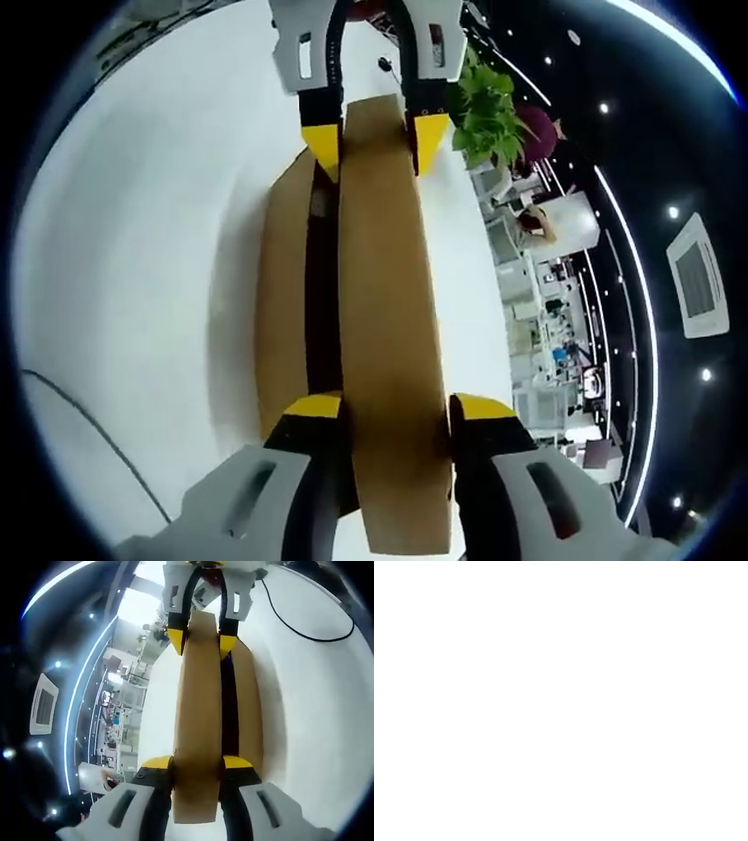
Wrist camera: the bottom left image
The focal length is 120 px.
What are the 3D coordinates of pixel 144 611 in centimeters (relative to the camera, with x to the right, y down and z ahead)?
(-172.2, -316.4, 314.6)

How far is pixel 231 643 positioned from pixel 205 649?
0.119 feet

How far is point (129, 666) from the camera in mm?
2999

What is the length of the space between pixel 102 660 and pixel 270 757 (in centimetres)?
534.2

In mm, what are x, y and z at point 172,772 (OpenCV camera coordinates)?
(-18, 60, 93)

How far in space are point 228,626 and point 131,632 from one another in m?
5.137

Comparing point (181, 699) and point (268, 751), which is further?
point (268, 751)

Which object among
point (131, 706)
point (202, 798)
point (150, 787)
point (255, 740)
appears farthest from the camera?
point (131, 706)

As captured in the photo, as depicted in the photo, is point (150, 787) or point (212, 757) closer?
point (150, 787)

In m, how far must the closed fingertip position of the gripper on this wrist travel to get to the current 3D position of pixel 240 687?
0.111

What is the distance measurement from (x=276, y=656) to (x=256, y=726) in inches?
5.87

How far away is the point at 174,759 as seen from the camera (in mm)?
99

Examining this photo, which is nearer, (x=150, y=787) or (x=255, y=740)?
(x=150, y=787)

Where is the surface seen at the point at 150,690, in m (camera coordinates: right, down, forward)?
(-0.325, -0.093, 0.873)

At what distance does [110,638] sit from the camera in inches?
142.04

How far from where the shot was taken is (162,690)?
637 millimetres

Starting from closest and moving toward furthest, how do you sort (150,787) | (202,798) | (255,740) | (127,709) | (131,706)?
1. (150,787)
2. (202,798)
3. (255,740)
4. (131,706)
5. (127,709)

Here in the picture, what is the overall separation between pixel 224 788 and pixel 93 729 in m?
5.782

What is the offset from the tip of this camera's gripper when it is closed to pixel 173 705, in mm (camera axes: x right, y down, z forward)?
(-78, -38, 357)

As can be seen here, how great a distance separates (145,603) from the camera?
2899mm

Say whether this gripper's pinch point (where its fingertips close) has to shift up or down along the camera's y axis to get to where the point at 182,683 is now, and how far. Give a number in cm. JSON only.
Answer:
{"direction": "up", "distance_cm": 6.9}

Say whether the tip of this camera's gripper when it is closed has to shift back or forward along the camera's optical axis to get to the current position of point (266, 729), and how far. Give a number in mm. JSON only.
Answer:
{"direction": "forward", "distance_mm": 66}

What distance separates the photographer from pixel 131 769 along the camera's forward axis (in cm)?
177.2

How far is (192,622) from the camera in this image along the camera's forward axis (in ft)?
0.486

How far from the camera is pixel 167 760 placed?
95 millimetres

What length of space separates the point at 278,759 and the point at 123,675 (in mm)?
3527

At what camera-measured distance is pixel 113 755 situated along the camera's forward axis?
3.964 m
